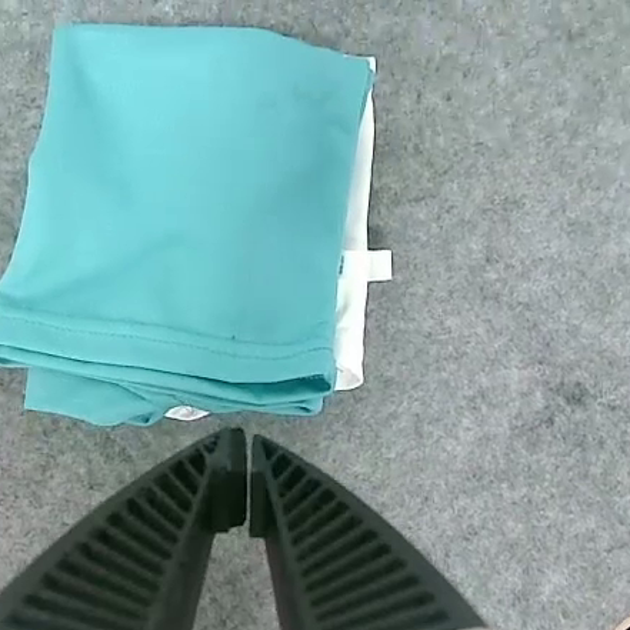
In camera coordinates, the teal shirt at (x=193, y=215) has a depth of 10.8 inches.
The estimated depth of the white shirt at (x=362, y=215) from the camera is 11.5 inches.
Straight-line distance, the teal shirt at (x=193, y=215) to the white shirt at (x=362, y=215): 3.0 inches.
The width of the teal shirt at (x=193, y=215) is 6.3 inches.
